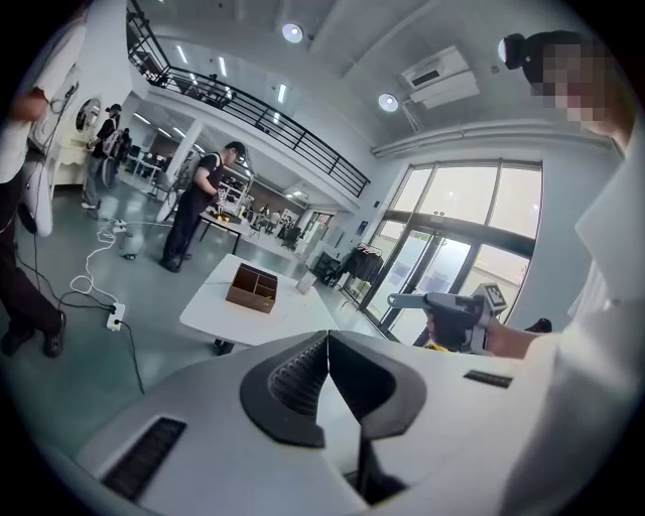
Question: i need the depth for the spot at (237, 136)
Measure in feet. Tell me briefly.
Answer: The spot at (237, 136) is at a depth of 9.8 ft.

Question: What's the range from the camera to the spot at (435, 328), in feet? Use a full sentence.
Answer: The camera sees the spot at (435, 328) at a depth of 0.9 ft.

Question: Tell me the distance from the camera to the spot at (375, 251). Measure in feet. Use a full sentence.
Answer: The range from the camera to the spot at (375, 251) is 11.6 ft.

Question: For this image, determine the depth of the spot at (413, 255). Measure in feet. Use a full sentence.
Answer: Looking through the camera, the spot at (413, 255) is about 10.0 ft away.

